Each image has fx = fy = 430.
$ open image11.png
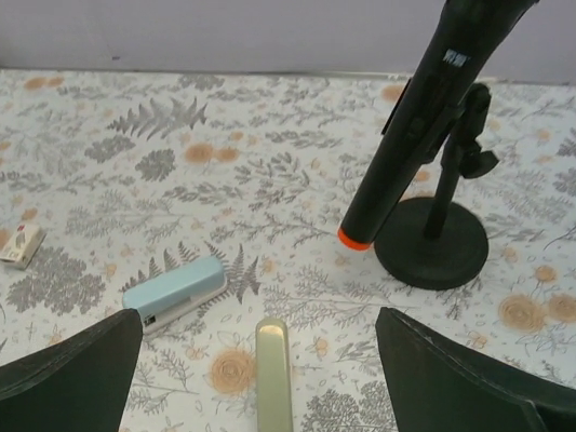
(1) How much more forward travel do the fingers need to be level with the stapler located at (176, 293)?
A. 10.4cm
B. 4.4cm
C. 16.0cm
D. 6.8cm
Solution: C. 16.0cm
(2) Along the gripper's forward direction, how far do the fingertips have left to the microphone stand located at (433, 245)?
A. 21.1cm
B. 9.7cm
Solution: A. 21.1cm
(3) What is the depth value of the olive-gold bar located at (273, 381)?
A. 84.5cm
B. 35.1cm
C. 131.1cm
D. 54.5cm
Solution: B. 35.1cm
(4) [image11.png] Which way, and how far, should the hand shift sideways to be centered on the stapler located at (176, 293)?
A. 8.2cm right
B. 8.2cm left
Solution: B. 8.2cm left
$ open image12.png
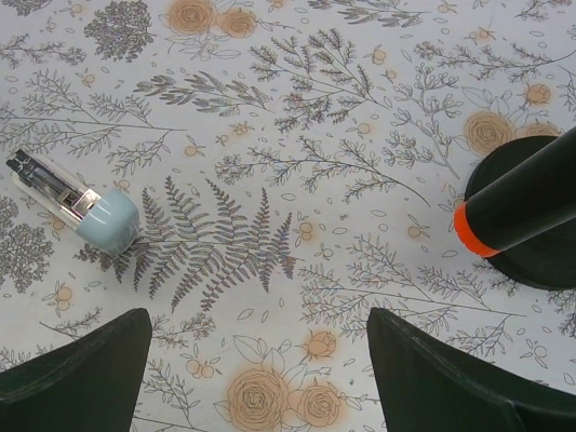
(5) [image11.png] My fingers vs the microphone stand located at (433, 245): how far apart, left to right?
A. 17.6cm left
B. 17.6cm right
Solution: B. 17.6cm right
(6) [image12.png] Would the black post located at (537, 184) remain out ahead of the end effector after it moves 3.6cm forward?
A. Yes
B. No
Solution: A. Yes
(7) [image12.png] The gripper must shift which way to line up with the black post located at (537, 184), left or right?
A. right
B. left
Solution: A. right
